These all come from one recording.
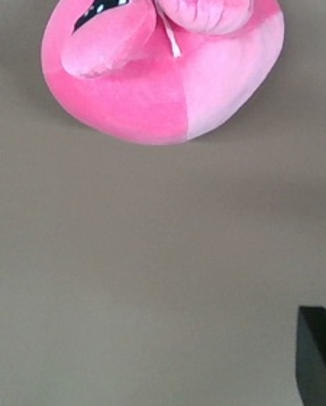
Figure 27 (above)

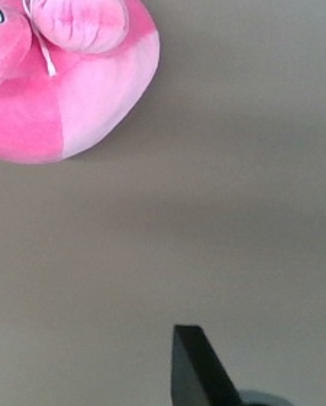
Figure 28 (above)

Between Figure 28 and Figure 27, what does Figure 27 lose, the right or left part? Right.
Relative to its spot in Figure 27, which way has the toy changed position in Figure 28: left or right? Left.
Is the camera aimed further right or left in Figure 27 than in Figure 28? Left.
